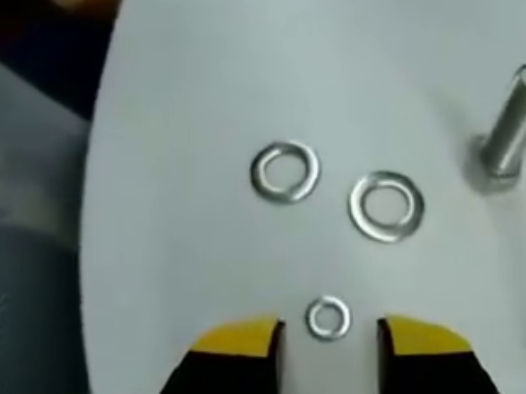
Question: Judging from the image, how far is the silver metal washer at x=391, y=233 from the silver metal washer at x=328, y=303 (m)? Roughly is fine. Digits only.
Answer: 0.04

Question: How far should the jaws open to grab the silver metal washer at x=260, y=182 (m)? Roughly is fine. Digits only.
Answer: 0.04

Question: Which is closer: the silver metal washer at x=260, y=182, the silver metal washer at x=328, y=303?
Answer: silver metal washer at x=328, y=303

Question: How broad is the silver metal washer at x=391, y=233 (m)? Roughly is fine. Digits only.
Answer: 0.04

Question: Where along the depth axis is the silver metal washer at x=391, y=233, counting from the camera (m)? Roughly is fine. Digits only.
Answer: 0.16

